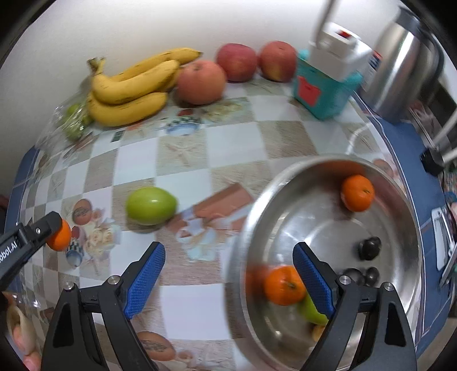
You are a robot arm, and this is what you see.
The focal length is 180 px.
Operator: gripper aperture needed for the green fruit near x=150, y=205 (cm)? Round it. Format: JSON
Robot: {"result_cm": 4}
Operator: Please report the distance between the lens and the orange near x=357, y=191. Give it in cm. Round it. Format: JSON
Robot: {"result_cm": 14}
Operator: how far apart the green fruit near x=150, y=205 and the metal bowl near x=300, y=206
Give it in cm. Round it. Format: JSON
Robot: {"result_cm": 15}
